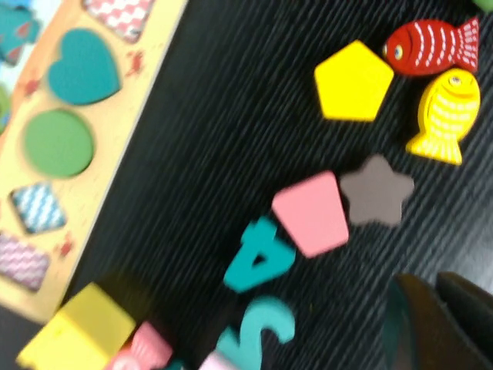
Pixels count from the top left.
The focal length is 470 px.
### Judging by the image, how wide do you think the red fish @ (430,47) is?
2.3 centimeters

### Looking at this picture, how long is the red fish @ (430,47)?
4.0 centimeters

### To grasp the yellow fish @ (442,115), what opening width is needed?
2.4 centimeters

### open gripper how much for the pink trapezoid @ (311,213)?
3.0 centimeters

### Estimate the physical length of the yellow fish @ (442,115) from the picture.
4.0 centimeters

